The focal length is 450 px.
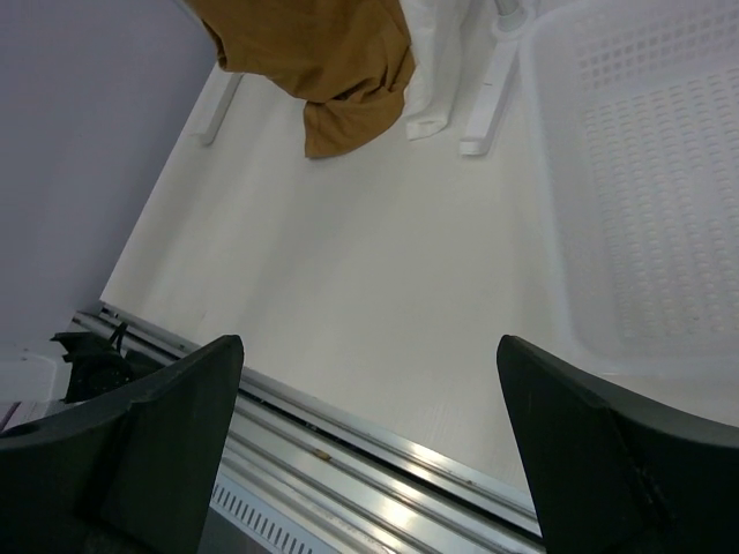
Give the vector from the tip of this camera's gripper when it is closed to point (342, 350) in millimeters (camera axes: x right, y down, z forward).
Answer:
(-36, 61, 383)

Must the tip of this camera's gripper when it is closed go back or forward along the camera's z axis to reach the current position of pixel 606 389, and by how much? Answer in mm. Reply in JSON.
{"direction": "back", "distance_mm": 55}

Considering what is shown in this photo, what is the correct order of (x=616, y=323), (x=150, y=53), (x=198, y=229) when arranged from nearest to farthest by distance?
(x=616, y=323) → (x=198, y=229) → (x=150, y=53)

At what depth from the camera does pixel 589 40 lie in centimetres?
43.1

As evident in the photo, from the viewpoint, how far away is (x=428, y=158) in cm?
56.6

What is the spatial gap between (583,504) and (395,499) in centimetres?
39.9

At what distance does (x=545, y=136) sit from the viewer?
1.278ft

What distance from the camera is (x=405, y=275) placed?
525 mm

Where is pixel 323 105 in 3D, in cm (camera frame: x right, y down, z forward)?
(-7.5, -26.5, 67.7)

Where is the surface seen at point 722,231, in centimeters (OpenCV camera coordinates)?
(30.1, -4.4, 38.7)

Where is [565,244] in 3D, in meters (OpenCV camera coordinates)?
(0.152, -0.030, 0.358)

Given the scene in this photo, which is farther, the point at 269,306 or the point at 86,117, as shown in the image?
the point at 86,117

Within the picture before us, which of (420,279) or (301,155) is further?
(301,155)

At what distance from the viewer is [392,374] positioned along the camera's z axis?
49.3cm

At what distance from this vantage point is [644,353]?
384mm

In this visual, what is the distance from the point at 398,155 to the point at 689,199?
12.86 inches

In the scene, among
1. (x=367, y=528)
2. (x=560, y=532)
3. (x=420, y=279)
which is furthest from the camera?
(x=420, y=279)

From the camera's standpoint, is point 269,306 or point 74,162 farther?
point 74,162

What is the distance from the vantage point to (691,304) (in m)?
0.381

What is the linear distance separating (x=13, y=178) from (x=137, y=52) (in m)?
0.311

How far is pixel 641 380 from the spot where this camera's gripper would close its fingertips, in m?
0.331

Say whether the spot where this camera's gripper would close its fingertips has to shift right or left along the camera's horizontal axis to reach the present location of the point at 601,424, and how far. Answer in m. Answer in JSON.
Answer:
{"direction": "right", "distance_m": 0.043}

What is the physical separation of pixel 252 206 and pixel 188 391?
0.624m

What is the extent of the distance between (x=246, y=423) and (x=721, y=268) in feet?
1.722

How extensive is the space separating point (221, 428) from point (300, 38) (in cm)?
60.1

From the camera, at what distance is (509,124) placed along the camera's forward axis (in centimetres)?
52.7

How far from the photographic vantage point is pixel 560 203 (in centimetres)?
37.6
